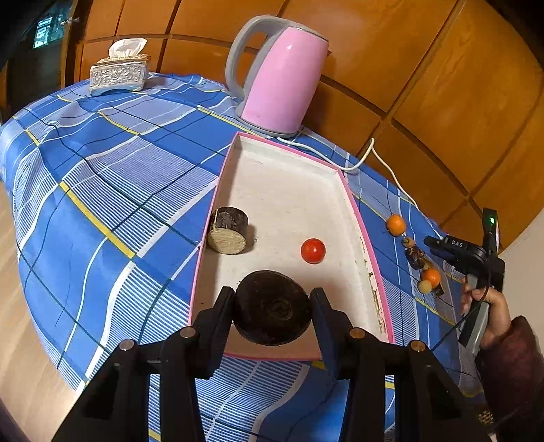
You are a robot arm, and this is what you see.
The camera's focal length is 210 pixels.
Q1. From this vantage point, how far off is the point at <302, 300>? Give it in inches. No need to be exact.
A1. About 4 inches from the camera.

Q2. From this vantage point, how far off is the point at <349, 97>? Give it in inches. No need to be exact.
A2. About 18 inches from the camera.

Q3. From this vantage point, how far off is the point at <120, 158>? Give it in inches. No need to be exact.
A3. About 9 inches from the camera.

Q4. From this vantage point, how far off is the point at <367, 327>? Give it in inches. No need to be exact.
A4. About 8 inches from the camera.

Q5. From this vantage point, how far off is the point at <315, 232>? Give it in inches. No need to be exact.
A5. About 10 inches from the camera.

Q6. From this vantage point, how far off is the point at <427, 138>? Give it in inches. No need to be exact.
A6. About 17 inches from the camera.

